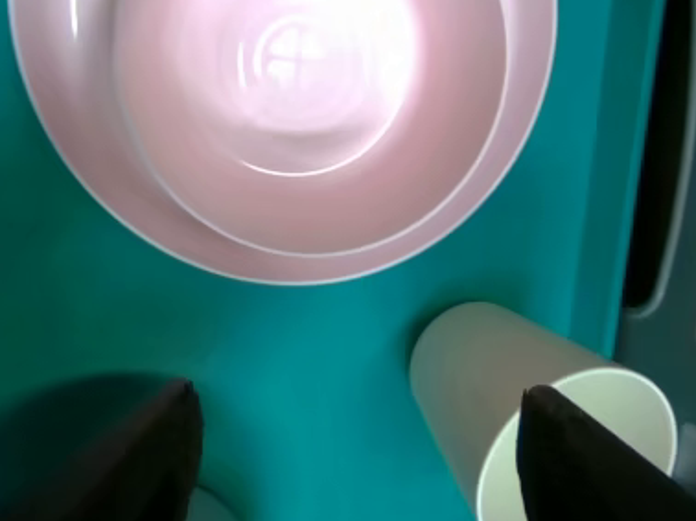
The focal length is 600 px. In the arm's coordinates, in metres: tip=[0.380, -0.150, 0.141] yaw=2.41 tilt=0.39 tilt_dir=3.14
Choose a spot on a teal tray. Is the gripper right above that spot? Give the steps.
Teal tray: pixel (2, 306)
Going straight down, the gripper lands at: (257, 227)
Offset right in the picture ≈ -0.089 m
Offset up in the picture ≈ -0.029 m
Picture right, in the arm's axes = (cos(yaw), sin(yaw)) = (cos(2.41), sin(2.41)) = (-0.744, 0.668)
Picture up, in the arm's axes = (-sin(yaw), cos(yaw)) = (-0.668, -0.744)
Move = offset right × picture right + offset up × picture up = -0.089 × (-0.744, 0.668) + (-0.029) × (-0.668, -0.744) = (0.086, -0.038) m
Target = tip + move = (0.380, -0.150) + (0.086, -0.038) = (0.466, -0.188) m
Distance to move = √(0.086² + (-0.038)²) = 0.094 m
Lined up (within 0.02 m)? 0.094 ≥ 0.02, so no
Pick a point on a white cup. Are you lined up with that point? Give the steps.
White cup: pixel (490, 354)
Going straight down, the gripper lands at: (257, 227)
Offset right in the picture ≈ 0.080 m
Offset up in the picture ≈ -0.047 m
Picture right, in the arm's axes = (cos(yaw), sin(yaw)) = (cos(2.41), sin(2.41)) = (-0.744, 0.668)
Picture up, in the arm's axes = (-sin(yaw), cos(yaw)) = (-0.668, -0.744)
Move = offset right × picture right + offset up × picture up = 0.080 × (-0.744, 0.668) + (-0.047) × (-0.668, -0.744) = (-0.028, 0.088) m
Target = tip + move = (0.380, -0.150) + (-0.028, 0.088) = (0.352, -0.062) m
Distance to move = √((-0.028)² + 0.088²) = 0.092 m
Lined up (within 0.02 m)? 0.092 ≥ 0.02, so no
